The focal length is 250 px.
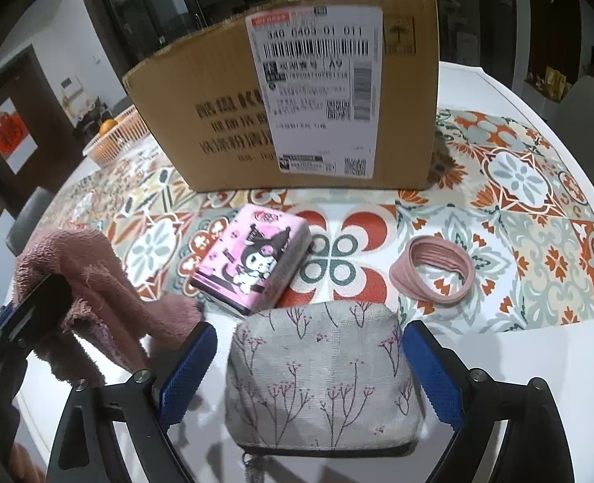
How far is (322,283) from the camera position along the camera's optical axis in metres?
0.153

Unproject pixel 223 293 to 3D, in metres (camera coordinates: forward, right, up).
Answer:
(0.134, -0.042, -0.029)

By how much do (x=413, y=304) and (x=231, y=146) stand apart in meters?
0.171

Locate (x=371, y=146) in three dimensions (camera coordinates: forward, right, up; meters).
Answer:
(0.154, 0.049, 0.064)

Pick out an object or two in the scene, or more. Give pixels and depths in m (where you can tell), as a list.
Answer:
- grey floral zip pouch [325,387]: 0.097 m
- pink hair band [430,274]
- pink cartoon tissue pack [253,261]: 0.141 m

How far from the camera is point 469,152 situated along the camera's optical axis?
19.1 centimetres

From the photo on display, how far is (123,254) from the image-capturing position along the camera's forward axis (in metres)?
0.230

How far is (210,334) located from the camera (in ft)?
0.342

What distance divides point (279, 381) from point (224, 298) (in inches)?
2.16

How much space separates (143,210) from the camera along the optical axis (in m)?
0.268

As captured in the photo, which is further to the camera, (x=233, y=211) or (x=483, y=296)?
(x=233, y=211)

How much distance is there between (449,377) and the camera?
62 millimetres

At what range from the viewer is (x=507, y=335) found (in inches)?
3.89

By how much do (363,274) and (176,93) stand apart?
0.183m

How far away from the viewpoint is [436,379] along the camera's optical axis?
2.77 inches

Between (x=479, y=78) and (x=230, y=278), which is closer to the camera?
(x=230, y=278)

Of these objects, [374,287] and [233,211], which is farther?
[233,211]

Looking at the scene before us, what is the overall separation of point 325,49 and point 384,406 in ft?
0.589
